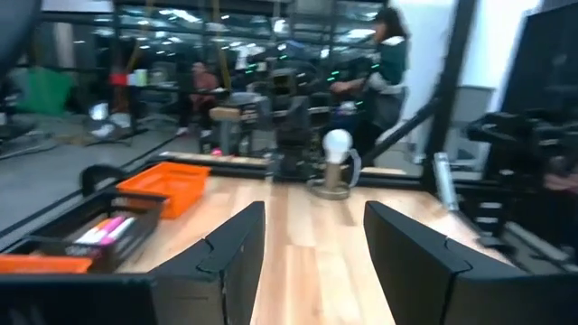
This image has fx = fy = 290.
> how about the surface at <74, 225>, is it farther than 60cm from the camera
True or false?
False.
> What is the direct line distance between the surface at <190, 56> and the surface at <200, 234>?
404.0cm.
> distance from camera to the surface at <327, 220>?
56.9cm.
> Please tell me whether the surface at <526, 270> or the surface at <258, 145> is farther from the camera.
The surface at <258, 145>.
> How far from the camera would you say the surface at <190, 56> is?
398.5cm.
> what is distance of the surface at <440, 93> to the camera
68.4cm.
